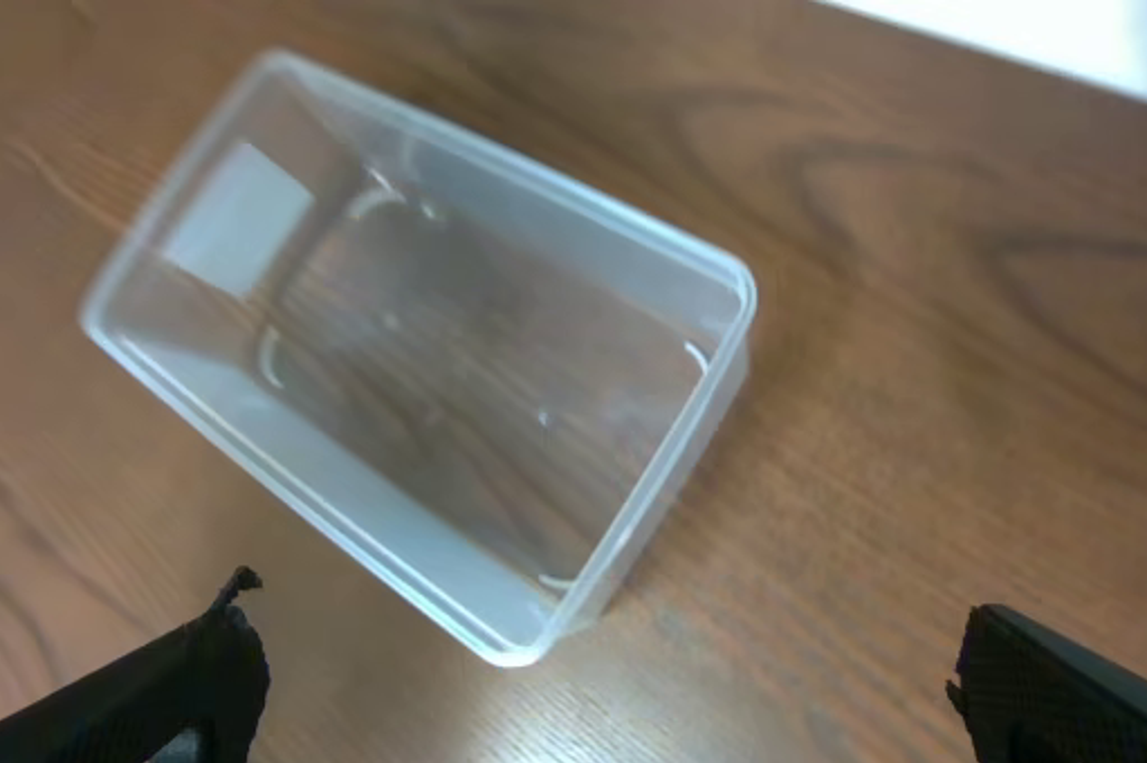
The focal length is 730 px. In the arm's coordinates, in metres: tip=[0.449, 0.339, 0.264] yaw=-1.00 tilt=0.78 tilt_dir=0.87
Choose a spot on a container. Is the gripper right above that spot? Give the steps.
Container: pixel (438, 335)
Spot straight below the gripper: (766, 640)
Gap right in the image ≈ -0.182 m
Gap up in the image ≈ 0.172 m
Image right, in the arm's axes = (cos(yaw), sin(yaw)) = (cos(-1.00), sin(-1.00)) = (0.540, -0.841)
Image up, in the arm's axes = (-sin(yaw), cos(yaw)) = (0.841, 0.540)
Move = gap right × image right + gap up × image up = -0.182 × (0.540, -0.841) + 0.172 × (0.841, 0.540) = (0.046, 0.246) m
Target = tip + move = (0.449, 0.339) + (0.046, 0.246) = (0.495, 0.585) m
Distance to move = √(0.046² + 0.246²) = 0.250 m
Lined up (within 0.02 m)? 0.250 ≥ 0.02, so no
